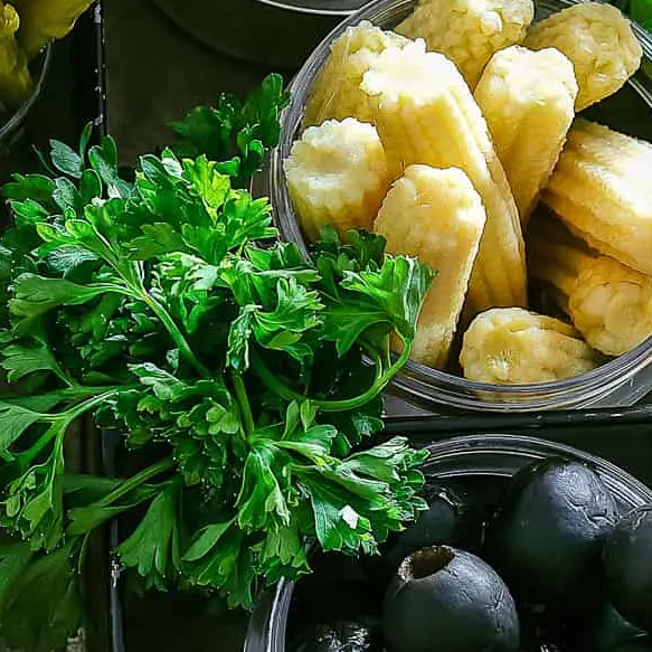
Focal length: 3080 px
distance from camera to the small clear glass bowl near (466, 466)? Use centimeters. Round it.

The small clear glass bowl near (466, 466) sits about 49 centimeters away.

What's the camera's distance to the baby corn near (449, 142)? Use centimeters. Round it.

It's roughly 48 centimeters from the lens.

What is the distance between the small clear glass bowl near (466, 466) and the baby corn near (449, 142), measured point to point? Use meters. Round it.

Somewhere around 0.05 meters.

